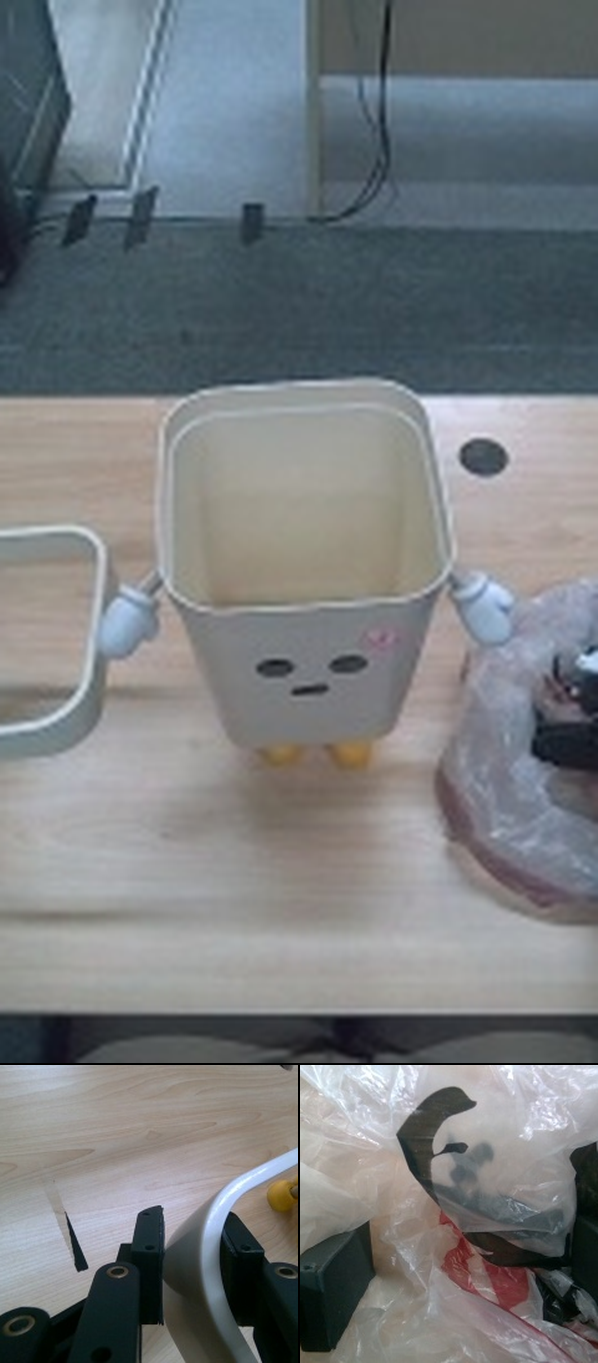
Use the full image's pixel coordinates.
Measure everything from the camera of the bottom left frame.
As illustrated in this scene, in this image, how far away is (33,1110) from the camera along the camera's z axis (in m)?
0.259

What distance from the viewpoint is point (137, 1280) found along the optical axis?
0.070 m

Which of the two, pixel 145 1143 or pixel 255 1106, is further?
pixel 255 1106

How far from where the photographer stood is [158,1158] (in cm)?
29.5

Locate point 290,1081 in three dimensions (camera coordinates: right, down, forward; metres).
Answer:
(0.252, -0.237, 0.468)

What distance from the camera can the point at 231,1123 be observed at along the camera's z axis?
364mm

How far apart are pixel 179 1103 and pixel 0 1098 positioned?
199 mm

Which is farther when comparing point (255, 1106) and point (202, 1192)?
point (255, 1106)

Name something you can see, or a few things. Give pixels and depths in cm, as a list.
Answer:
- dark slit (75, 1245): 23.1 cm

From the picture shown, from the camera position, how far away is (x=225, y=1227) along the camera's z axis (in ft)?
0.289

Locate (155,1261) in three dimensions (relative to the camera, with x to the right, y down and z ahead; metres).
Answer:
(0.002, 0.014, 0.078)

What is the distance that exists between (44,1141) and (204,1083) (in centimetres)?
24.1

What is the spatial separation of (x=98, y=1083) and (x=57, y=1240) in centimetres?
18.4

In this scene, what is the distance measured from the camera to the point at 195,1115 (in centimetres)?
34.3

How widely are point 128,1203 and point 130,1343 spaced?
216 millimetres

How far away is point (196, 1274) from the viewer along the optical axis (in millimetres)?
79

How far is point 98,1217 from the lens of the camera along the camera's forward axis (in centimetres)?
24.7

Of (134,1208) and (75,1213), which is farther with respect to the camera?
(134,1208)
